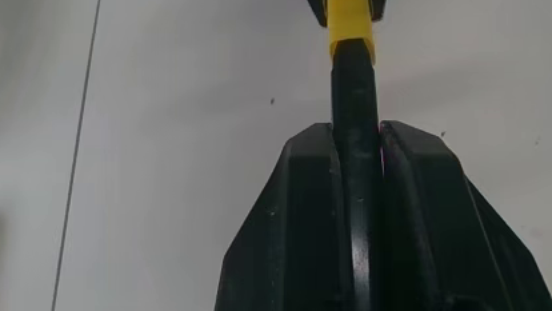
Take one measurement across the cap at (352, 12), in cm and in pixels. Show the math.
True size: about 1.0 cm
Edge pixels: (325, 15), (369, 11)
Apparent size = sqrt((369 - 325)^2 + (15 - 11)^2) = 44 px
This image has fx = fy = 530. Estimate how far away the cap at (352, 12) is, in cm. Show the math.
Distance from the camera = focal length * true size / apparent size = 530 * 1.0 / 44 = 12.0 cm
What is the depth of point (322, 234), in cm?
6.5
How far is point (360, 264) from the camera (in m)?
0.074
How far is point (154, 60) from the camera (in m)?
0.258
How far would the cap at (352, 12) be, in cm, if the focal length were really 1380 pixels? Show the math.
Distance from the camera = focal length * true size / apparent size = 1380 * 1.0 / 44 = 31.4 cm
